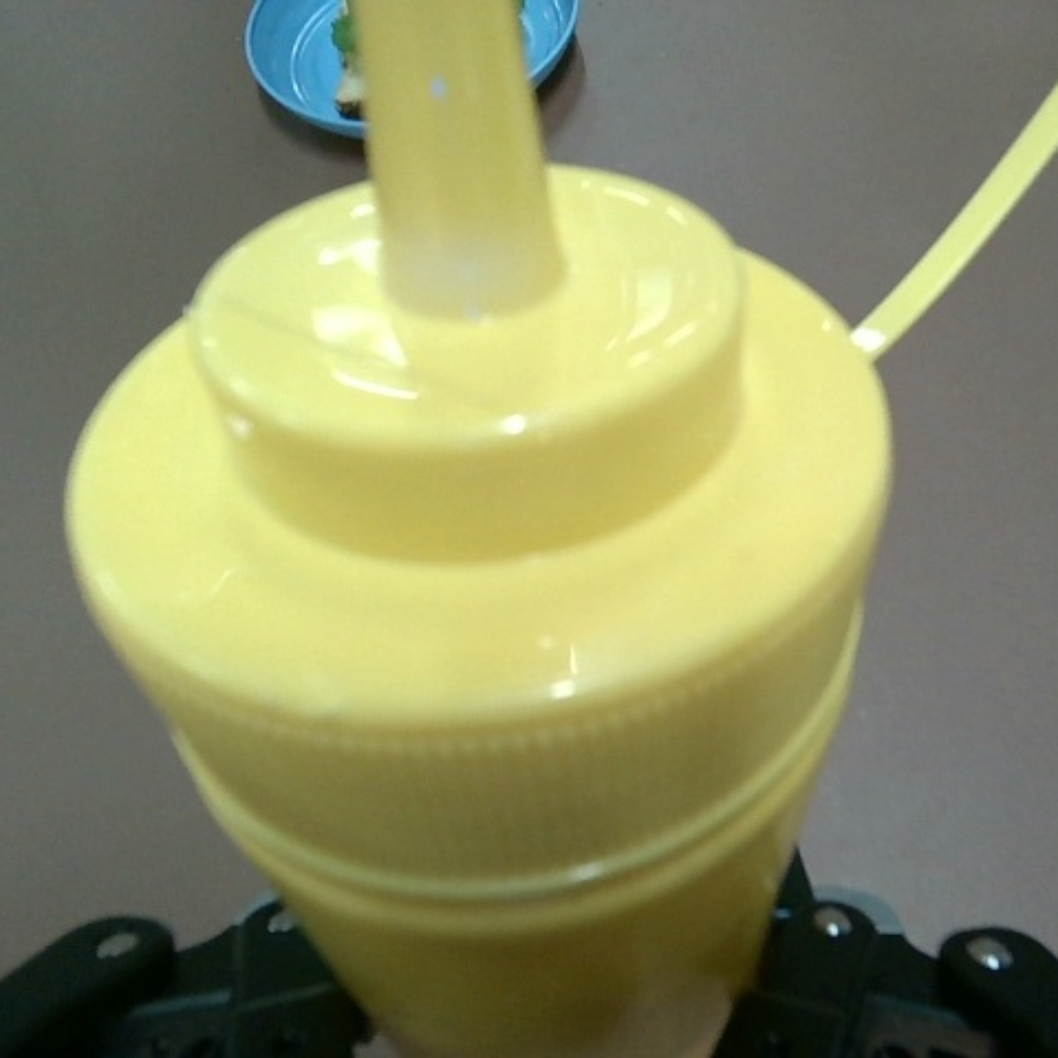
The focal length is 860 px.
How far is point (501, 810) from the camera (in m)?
0.077
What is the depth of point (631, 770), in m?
0.077
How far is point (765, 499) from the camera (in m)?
0.083
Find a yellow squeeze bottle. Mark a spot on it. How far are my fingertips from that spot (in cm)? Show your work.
Where the fingertips would meet: pixel (594, 843), depth ≈ 16.4 cm
Yellow squeeze bottle: pixel (472, 527), depth ≈ 7.6 cm
Forward = object depth − fingertip depth = 7.6 − 16.4 = -8.8 cm
Right of the fingertips ≈ -0.5 cm
Down from the fingertips ≈ -6.0 cm
Straight-line distance = √(forward² + right² + down²) = √((-8.8)² + (-0.5)² + (-6.0)²) = 10.7 cm
